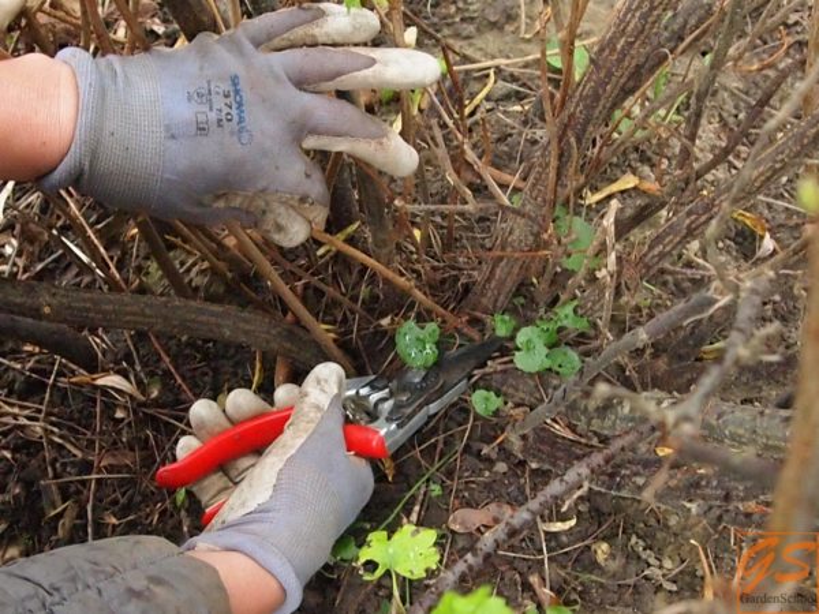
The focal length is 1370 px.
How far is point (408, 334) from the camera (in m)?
0.78
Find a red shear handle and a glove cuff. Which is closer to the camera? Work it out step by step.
Red shear handle: pixel (254, 442), depth: about 83.2 cm
Glove cuff: pixel (113, 131), depth: about 67.6 cm
Depths: 67.6 < 83.2
Closer to the camera: glove cuff
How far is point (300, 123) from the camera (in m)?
0.69
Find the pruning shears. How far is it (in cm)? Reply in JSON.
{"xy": [363, 411], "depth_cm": 79.8}
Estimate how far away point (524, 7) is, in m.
0.94
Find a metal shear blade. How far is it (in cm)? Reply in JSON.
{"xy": [414, 393], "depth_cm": 77.6}
